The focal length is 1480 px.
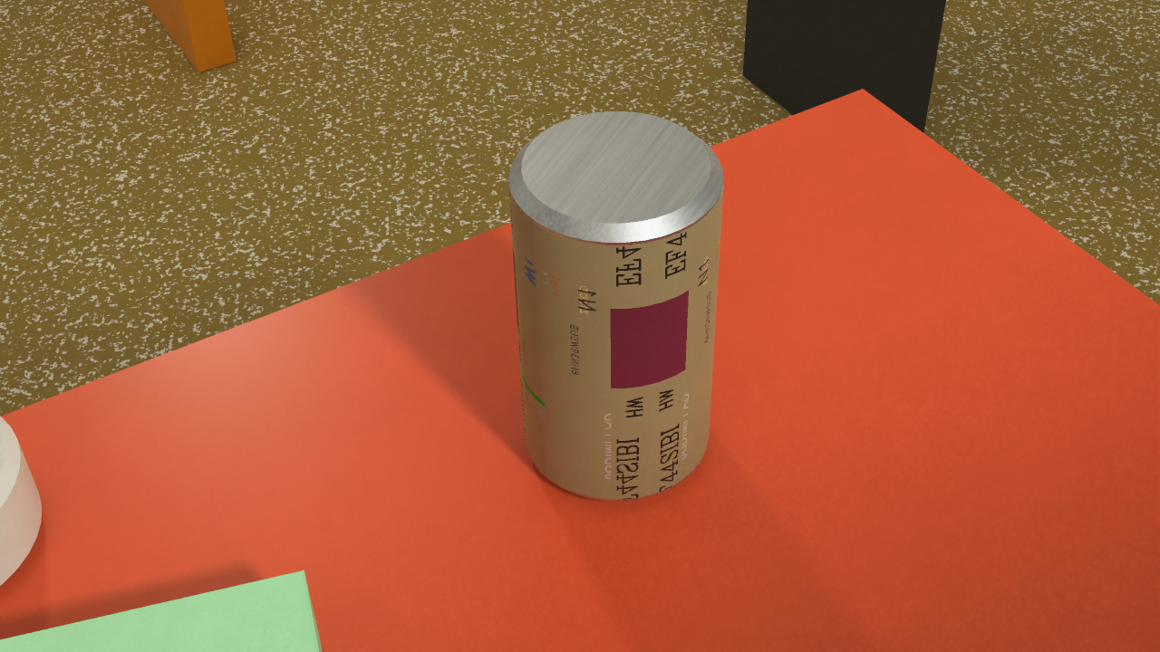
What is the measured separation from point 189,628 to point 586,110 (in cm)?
171.5

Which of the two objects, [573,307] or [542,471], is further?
[542,471]

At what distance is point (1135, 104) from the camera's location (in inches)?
81.92

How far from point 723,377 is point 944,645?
13.6 centimetres

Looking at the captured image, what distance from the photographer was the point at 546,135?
46.4cm

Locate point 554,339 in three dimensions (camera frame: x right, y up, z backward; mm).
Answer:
(-8, -4, -465)

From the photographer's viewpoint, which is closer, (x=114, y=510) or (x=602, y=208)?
(x=602, y=208)

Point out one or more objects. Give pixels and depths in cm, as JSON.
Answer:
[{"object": "can", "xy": [616, 301], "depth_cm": 44.6}]

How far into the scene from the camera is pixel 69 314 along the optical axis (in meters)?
1.790

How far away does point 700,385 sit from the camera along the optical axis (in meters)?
0.490

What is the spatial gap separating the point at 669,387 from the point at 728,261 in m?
0.143

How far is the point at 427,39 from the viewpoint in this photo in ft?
7.362

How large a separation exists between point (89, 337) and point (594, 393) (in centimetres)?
141.5

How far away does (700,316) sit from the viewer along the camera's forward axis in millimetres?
467

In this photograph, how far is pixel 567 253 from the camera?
437 mm

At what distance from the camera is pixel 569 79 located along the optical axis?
2155mm

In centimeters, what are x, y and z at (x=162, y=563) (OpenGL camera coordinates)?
(-14.0, -8.0, -49.6)

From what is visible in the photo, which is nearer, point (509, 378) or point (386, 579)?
point (386, 579)
